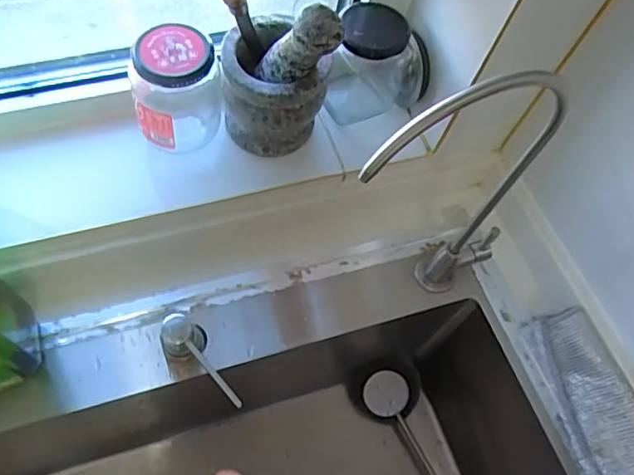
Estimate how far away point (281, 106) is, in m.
0.504
